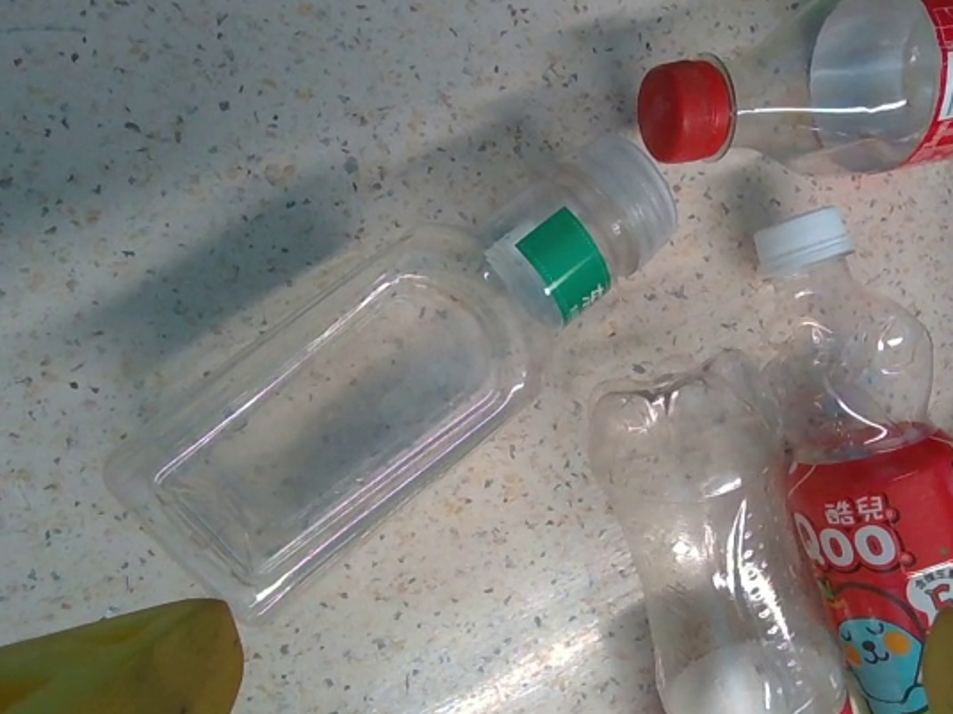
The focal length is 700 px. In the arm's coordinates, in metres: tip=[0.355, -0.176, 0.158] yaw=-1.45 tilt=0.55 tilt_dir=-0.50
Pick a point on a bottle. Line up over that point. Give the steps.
Bottle: at (362, 397)
Spot straight below the gripper: (434, 476)
Offset right in the image ≈ -0.022 m
Offset up in the image ≈ 0.027 m
Image right, in the arm's axes = (cos(yaw), sin(yaw)) = (cos(-1.45), sin(-1.45)) = (0.121, -0.993)
Image up, in the arm's axes = (-sin(yaw), cos(yaw)) = (0.993, 0.121)
Move = offset right × image right + offset up × image up = -0.022 × (0.121, -0.993) + 0.027 × (0.993, 0.121) = (0.024, 0.025) m
Target = tip + move = (0.355, -0.176) + (0.024, 0.025) = (0.379, -0.151) m
Distance to move = √(0.024² + 0.025²) = 0.035 m
Already lined up (within 0.02 m)? 0.035 ≥ 0.02, so no
